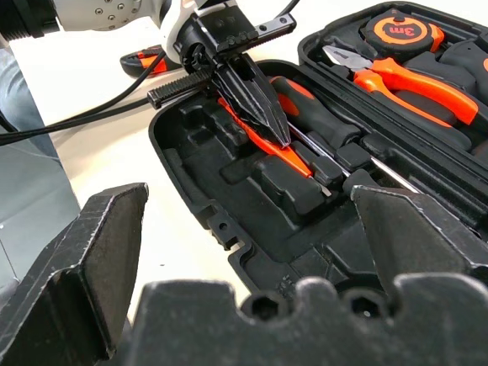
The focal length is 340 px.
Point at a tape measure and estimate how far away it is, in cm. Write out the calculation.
Location: (399, 36)
Edges: (366, 25), (432, 51)
Size in the image = sqrt((432 - 366)**2 + (51 - 25)**2) = 71 px
Physical size ~ 6.1 cm
Distance = focal length * physical size / size in the image = 340 * 6.1 / 71 = 29.2 cm
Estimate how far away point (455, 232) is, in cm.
6.4
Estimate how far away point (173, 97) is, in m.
0.257
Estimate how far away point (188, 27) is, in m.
0.239
